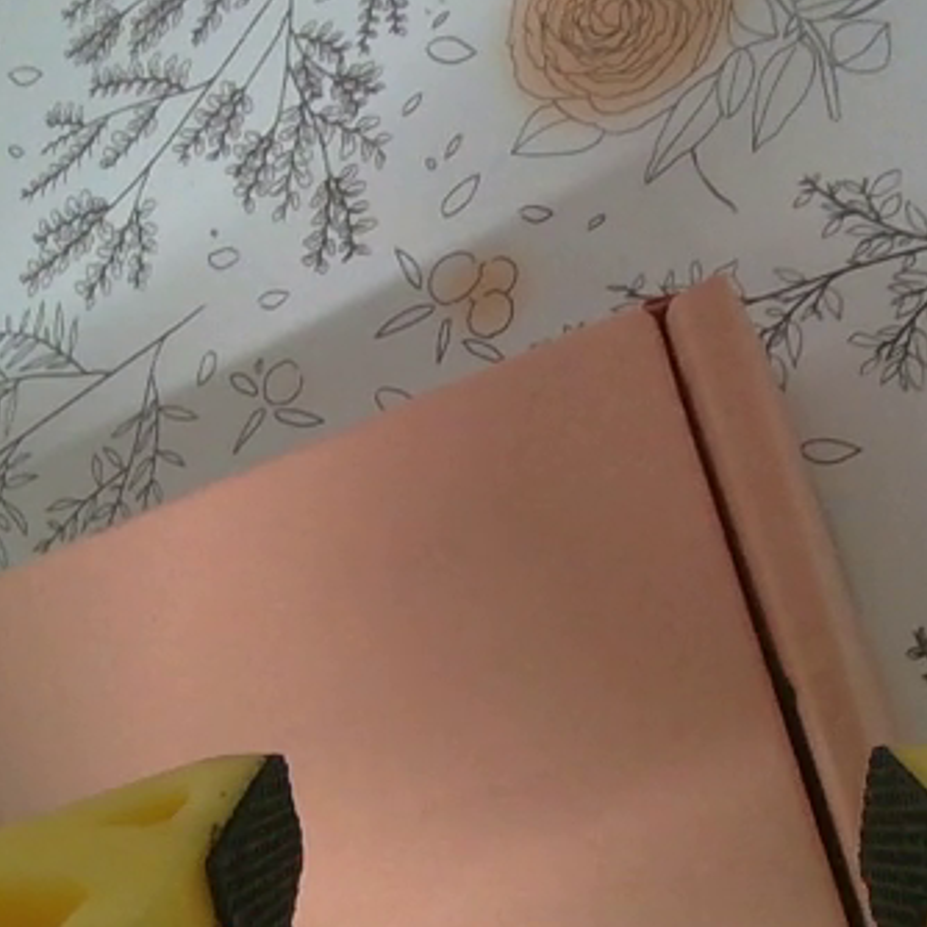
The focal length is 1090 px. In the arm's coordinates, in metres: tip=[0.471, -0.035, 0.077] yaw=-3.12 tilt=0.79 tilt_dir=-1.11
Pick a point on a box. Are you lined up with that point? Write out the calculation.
Box: pixel (534, 623)
Going straight down, the gripper lands at: (655, 780)
Offset right in the picture ≈ -0.014 m
Offset up in the picture ≈ 0.016 m
Picture right, in the arm's axes = (cos(yaw), sin(yaw)) = (cos(-3.12), sin(-3.12)) = (-1.000, -0.022)
Picture up, in the arm's axes = (-sin(yaw), cos(yaw)) = (0.022, -1.000)
Move = offset right × picture right + offset up × picture up = -0.014 × (-1.000, -0.022) + 0.016 × (0.022, -1.000) = (0.014, -0.016) m
Goal = tip + move = (0.471, -0.035) + (0.014, -0.016) = (0.485, -0.051) m
Distance to move = √(0.014² + (-0.016)²) = 0.021 m
Lined up (within 0.02 m)? 0.021 ≥ 0.02, so no
